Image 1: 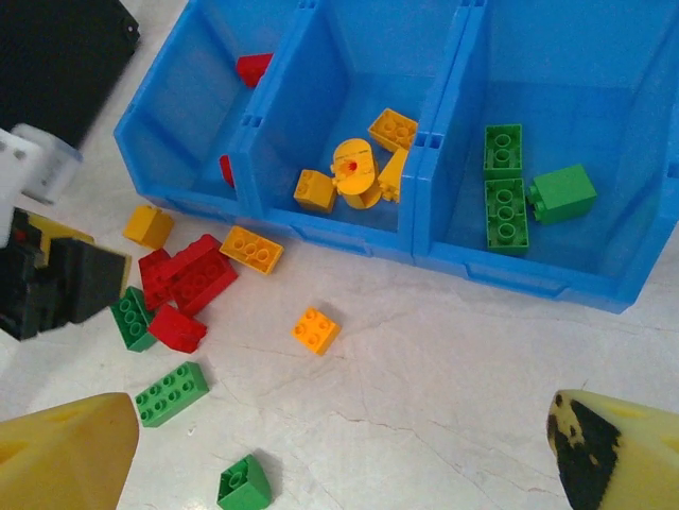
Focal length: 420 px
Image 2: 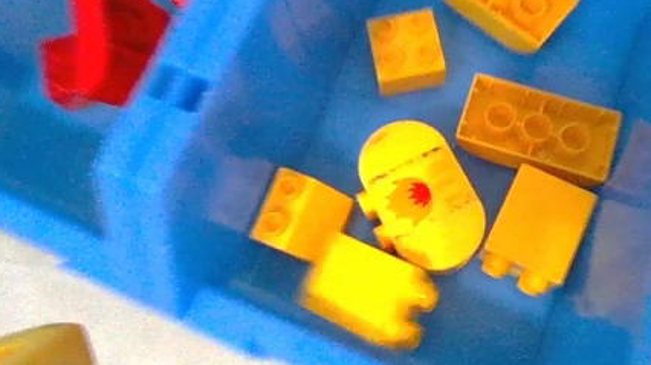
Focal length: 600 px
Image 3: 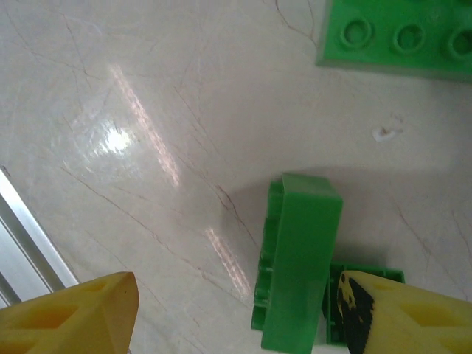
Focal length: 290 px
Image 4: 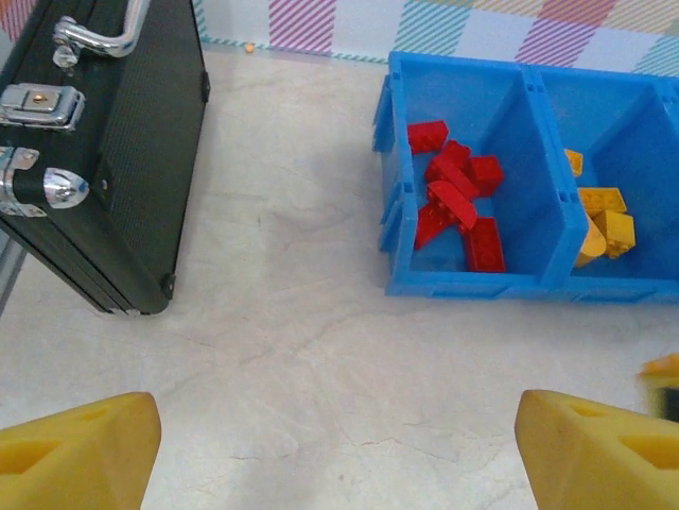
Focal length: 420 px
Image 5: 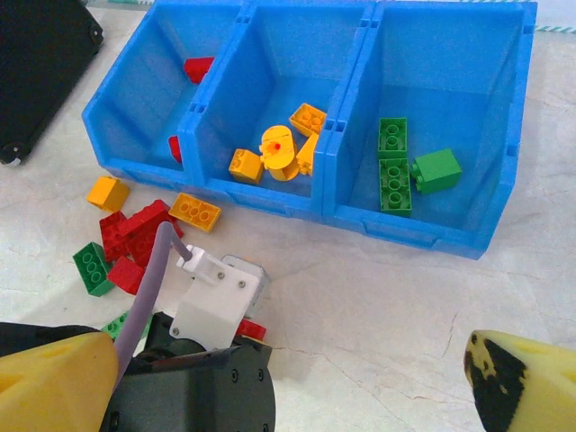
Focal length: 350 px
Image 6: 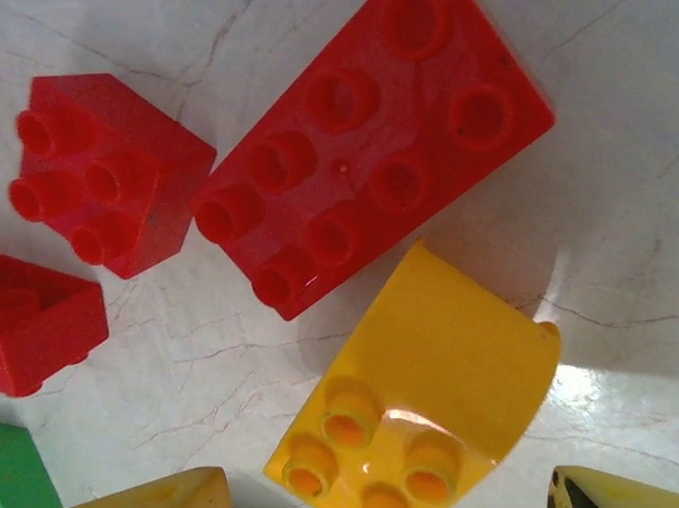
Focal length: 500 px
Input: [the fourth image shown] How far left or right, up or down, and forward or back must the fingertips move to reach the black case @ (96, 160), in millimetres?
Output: 130 millimeters left, then 20 millimeters up, then 160 millimeters forward
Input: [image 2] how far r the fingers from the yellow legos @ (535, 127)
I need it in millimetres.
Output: 184 millimeters
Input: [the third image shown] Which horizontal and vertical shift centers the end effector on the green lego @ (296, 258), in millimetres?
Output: 21 millimeters right, then 4 millimeters up
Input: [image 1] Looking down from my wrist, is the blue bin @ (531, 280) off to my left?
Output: no
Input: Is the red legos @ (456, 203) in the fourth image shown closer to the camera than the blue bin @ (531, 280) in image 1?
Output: no
